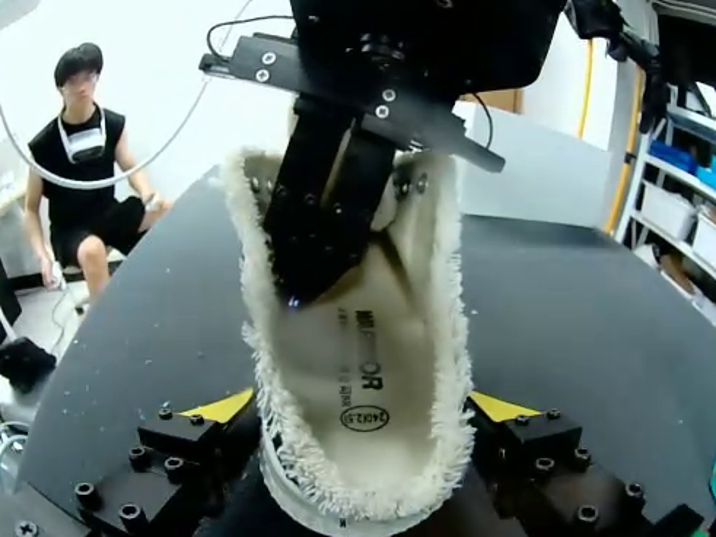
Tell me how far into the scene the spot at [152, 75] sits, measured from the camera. Around 109.2 cm.
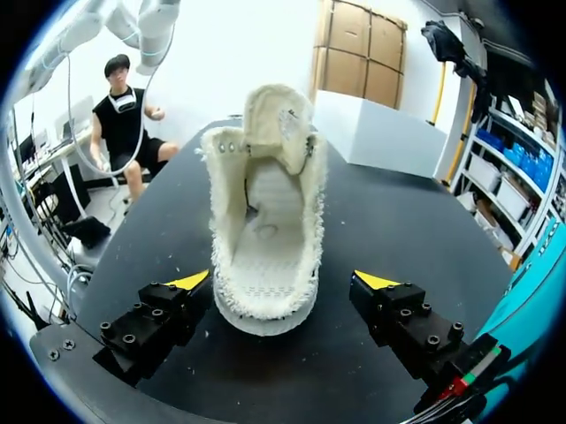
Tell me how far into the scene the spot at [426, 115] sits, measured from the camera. Around 127.2 cm.
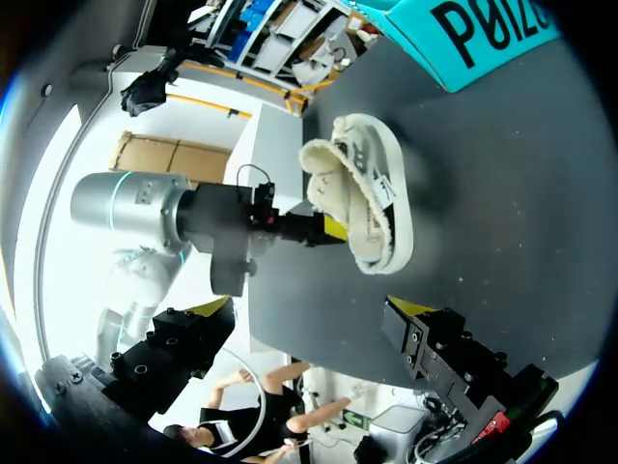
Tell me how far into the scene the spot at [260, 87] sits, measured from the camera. Around 187.0 cm.
